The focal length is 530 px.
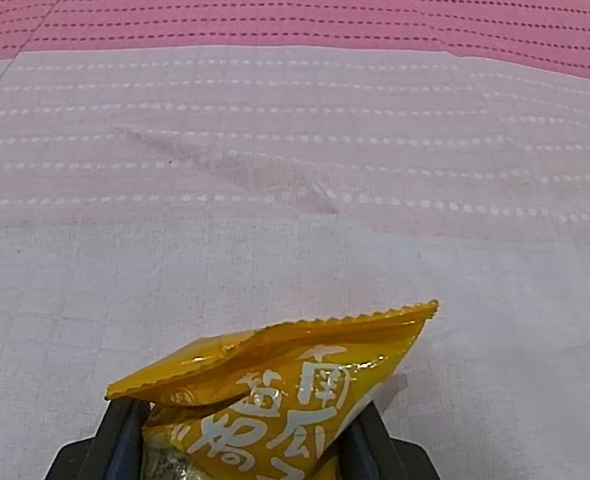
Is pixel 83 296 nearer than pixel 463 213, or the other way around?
pixel 83 296

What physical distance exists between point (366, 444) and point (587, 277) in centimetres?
11.8

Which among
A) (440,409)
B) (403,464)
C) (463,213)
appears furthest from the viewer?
(463,213)

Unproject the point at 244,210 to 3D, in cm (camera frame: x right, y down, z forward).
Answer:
(-1.7, -1.0, 17.3)

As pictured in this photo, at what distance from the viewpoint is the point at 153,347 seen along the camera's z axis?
135 millimetres

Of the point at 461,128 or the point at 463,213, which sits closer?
the point at 463,213

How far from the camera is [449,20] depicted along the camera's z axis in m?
0.293

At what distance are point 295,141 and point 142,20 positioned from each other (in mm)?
143

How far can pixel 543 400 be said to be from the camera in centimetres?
13.1

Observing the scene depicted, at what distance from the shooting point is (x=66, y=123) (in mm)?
201

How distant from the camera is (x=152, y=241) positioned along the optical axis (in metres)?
0.161

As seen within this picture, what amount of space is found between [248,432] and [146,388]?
0.074ft

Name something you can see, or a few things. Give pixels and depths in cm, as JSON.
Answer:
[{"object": "yellow snack bag", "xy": [270, 403], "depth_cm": 9.7}]

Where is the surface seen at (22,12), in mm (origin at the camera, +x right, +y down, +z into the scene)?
(-170, -149, 280)

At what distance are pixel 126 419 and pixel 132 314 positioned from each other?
2.02 inches

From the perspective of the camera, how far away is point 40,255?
0.503ft

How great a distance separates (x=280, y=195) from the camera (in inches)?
7.05

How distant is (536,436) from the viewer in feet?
0.406
